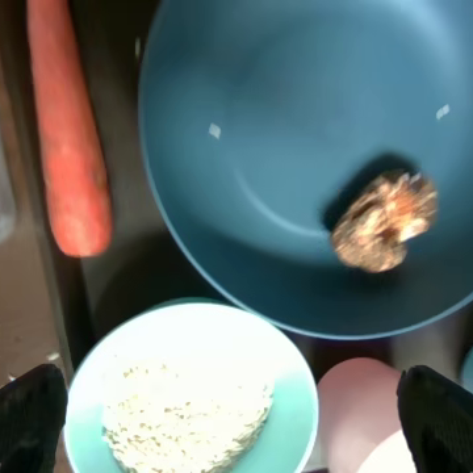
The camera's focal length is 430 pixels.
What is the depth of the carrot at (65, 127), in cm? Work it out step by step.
Real span: about 2.4 cm
Endpoints: (39, 130), (94, 124)
Span in pixels = sqrt((94 - 39)^2 + (130 - 124)^2) = 55 px
Depth = focal length * real span / span in pixels = 430 * 2.4 / 55 = 18.8 cm
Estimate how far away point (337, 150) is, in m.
0.235
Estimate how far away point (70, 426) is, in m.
0.192
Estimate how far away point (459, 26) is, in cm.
21.7
